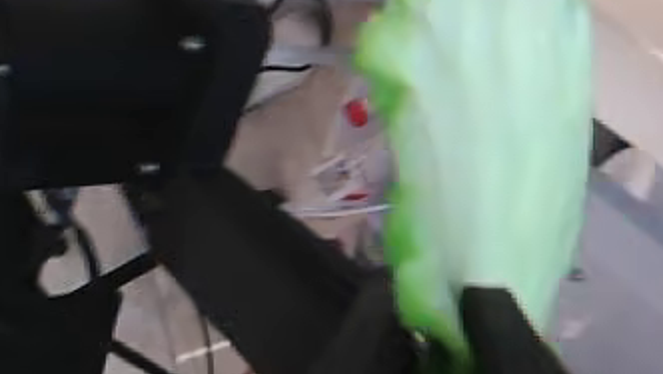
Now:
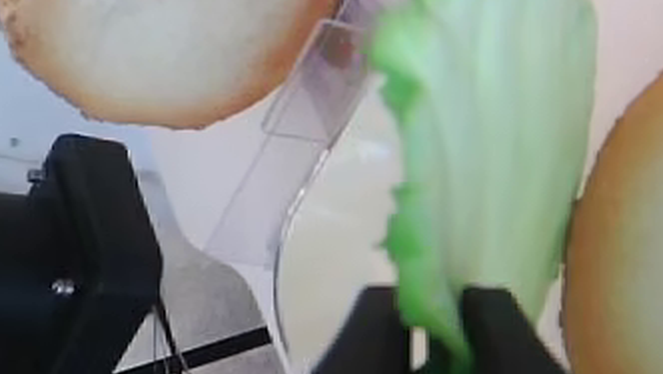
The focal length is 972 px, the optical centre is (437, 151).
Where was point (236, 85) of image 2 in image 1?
out of view
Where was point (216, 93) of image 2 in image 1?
out of view
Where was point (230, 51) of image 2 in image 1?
out of view
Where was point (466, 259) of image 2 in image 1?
moved
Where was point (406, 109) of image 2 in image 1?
moved
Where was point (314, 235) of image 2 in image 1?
out of view
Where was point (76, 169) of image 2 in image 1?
out of view
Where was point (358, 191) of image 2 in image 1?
out of view
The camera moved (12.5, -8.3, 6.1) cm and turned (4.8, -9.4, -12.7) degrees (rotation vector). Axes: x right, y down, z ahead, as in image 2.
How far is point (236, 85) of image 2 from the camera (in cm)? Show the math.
Same point in image 1: out of view, so can't triangulate
Estimated depth: about 30.7 cm
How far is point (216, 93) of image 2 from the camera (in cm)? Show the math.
Same point in image 1: out of view, so can't triangulate
Estimated depth: about 30.7 cm
